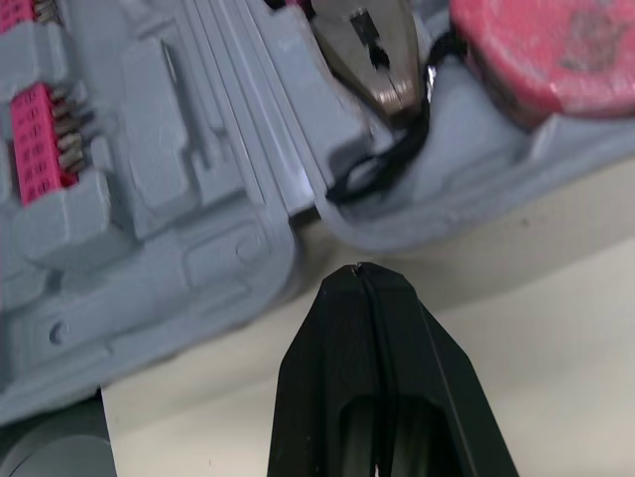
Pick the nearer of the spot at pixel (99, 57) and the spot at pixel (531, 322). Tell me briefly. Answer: Closer: the spot at pixel (531, 322)
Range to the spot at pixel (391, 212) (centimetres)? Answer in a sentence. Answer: I'd say 10 cm.
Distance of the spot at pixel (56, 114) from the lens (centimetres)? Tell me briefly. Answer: 14 cm from the camera.
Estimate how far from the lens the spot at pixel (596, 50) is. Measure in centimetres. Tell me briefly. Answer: 9 cm or so.
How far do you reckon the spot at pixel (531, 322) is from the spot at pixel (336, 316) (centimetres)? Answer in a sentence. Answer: I get 5 cm.
